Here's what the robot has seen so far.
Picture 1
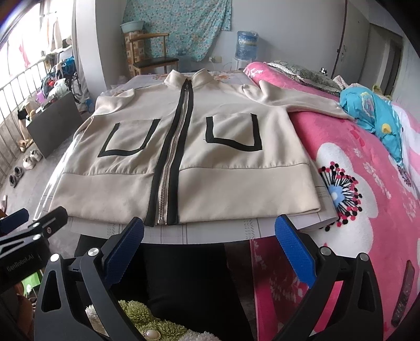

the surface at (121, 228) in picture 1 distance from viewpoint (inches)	7.9
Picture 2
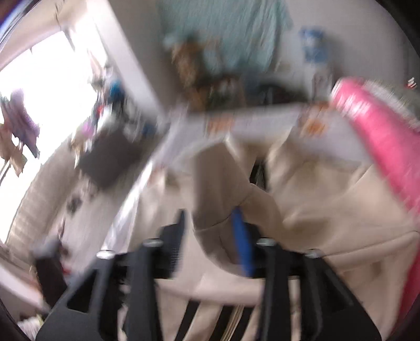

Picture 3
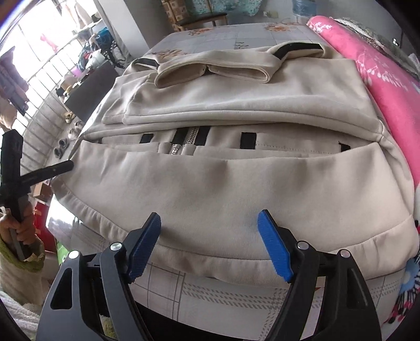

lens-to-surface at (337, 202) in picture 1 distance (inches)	8.8
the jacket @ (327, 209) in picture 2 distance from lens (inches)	7.5
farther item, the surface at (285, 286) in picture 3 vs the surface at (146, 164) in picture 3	surface at (146, 164) in picture 3
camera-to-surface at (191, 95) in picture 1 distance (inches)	17.7
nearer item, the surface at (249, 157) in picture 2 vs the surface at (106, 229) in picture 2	surface at (249, 157) in picture 2
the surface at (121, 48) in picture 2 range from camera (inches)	41.2
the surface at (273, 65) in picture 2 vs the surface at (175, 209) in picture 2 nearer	surface at (175, 209) in picture 2
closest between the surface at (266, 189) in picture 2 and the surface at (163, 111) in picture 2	surface at (266, 189) in picture 2
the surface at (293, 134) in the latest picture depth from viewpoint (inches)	5.8
